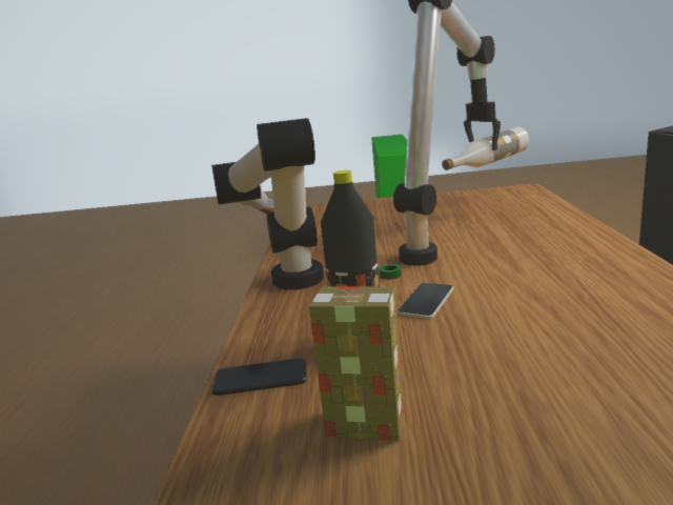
(1) Can you tell how far the spot at column 264, row 328 is from the camera? Roughly is fine.
Solution: about 1055 millimetres
(2) Camera distance of the bottle located at column 485, row 150? Roughly is fine.
Solution: about 1504 millimetres
(3) Can you tell if the spot at column 348, row 409 is more than 1600 millimetres away from the camera? Write 1 for yes and 0 for no.
Solution: 0
(4) Along the viewing direction, how far away is the phone located at column 260, row 377? Roughly is fine.
Solution: about 870 millimetres
(5) How far away from the viewer does the spot at column 498, row 207 sit? Roughly is fine.
Solution: about 1707 millimetres
(6) Estimate the camera's range to the spot at column 355, row 438. Roughly is fine.
Solution: about 713 millimetres
(7) Depth reading at the spot at column 410, row 251? Roughly is fine.
Solution: about 1289 millimetres
